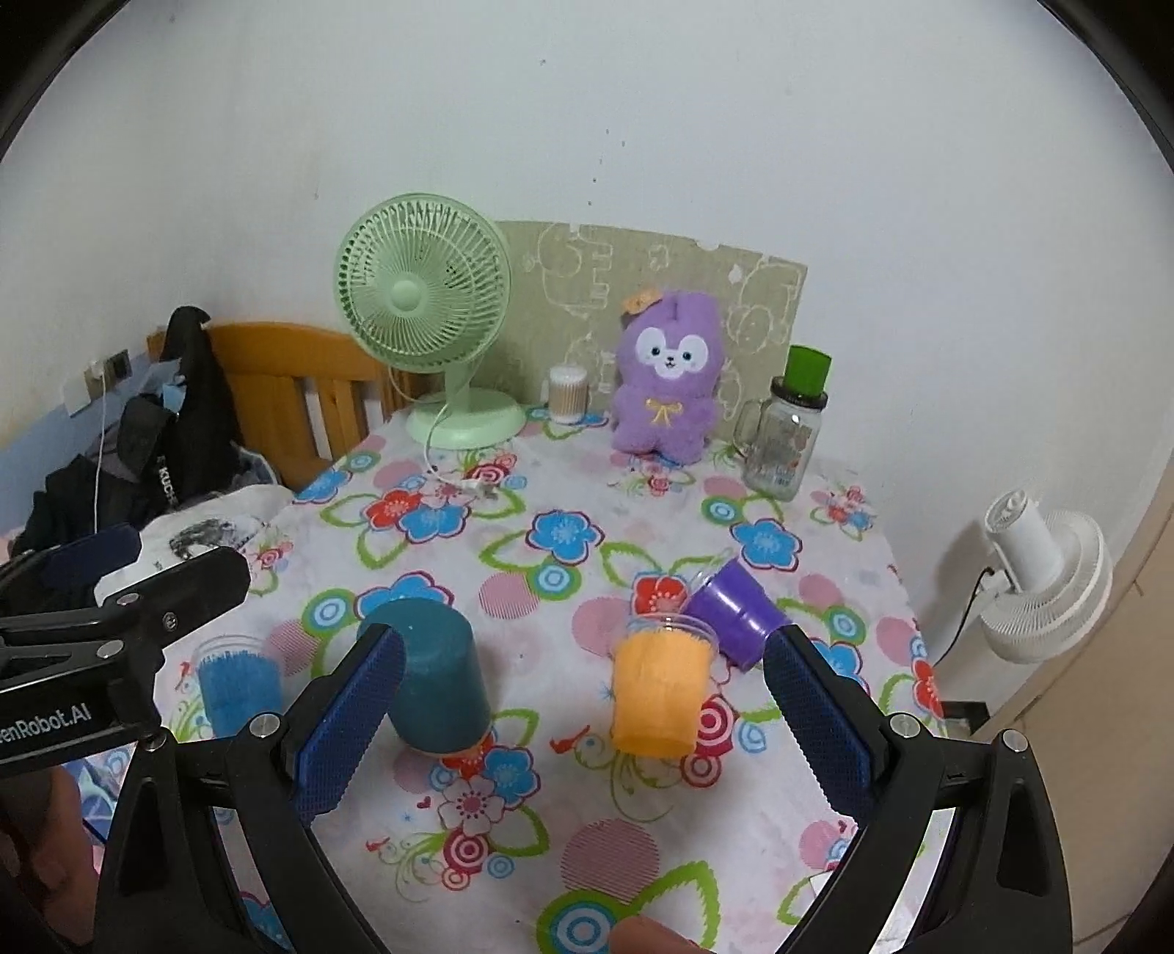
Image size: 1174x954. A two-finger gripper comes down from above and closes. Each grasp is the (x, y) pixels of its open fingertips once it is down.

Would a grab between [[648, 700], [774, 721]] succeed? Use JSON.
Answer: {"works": false, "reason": "finger_hits_object"}

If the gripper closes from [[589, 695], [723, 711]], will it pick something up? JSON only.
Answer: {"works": true}

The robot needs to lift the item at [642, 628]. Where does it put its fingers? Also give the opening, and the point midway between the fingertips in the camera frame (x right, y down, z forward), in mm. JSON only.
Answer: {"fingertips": [[602, 662], [724, 681]], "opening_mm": 83, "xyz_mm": [53, 111, 277]}

